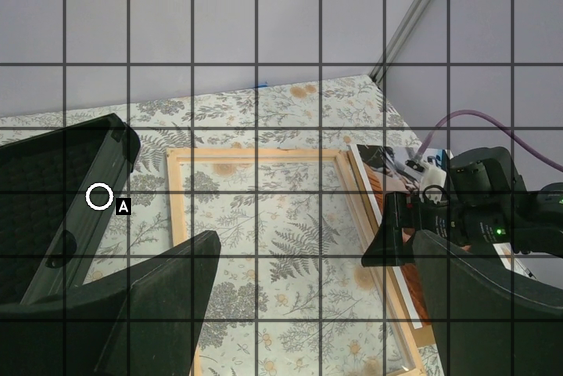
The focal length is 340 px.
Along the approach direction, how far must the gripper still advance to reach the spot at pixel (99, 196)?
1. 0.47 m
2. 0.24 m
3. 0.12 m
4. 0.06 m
3
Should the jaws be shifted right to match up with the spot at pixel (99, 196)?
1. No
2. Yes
1
